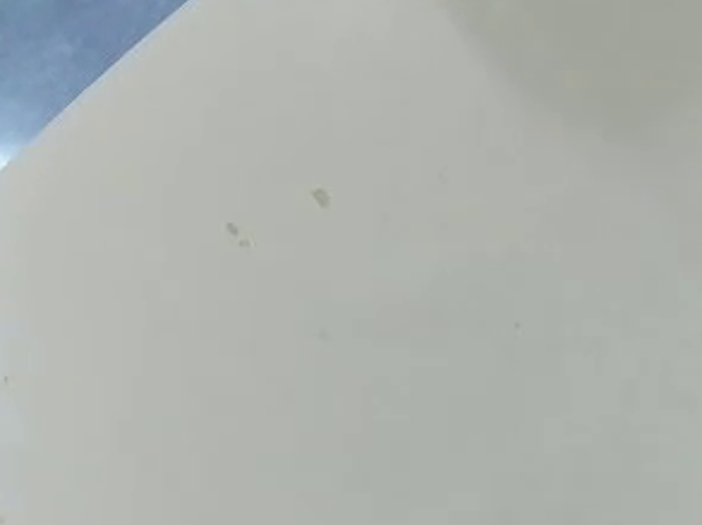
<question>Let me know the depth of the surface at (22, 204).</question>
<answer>58.0 centimeters</answer>
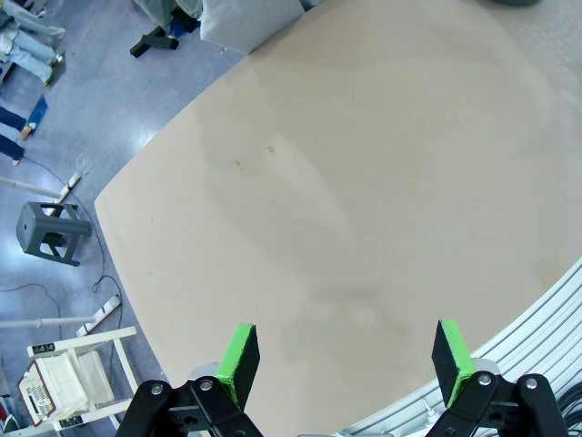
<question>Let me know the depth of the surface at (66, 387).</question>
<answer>112.4 centimeters</answer>
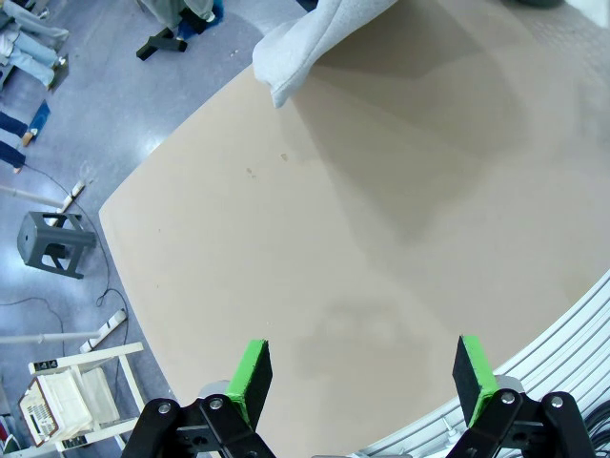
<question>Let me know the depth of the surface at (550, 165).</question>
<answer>36.6 centimeters</answer>
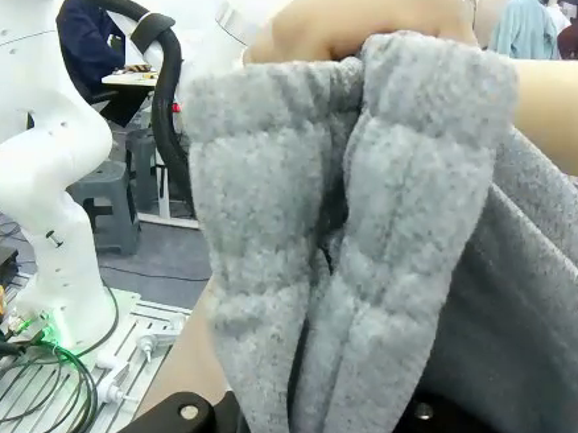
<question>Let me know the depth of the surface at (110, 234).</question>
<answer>263.1 centimeters</answer>
